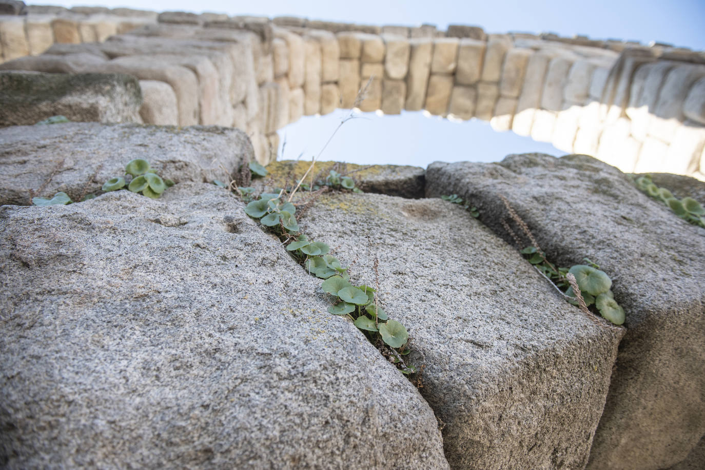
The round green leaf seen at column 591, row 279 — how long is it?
0.045 m
